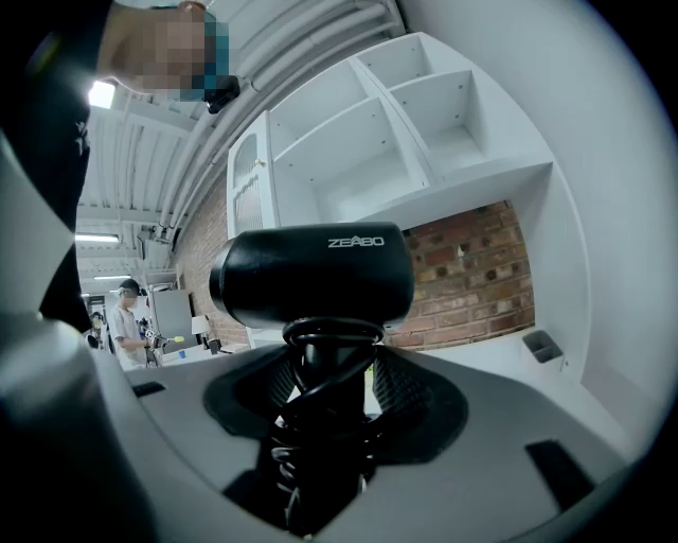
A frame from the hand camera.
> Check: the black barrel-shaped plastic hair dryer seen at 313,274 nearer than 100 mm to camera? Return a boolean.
True
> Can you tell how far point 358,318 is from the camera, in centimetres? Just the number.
8
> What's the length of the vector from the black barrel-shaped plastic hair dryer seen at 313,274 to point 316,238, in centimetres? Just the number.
2
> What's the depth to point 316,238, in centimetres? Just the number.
8
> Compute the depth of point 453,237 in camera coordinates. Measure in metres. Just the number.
0.49
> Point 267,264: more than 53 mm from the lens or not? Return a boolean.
True
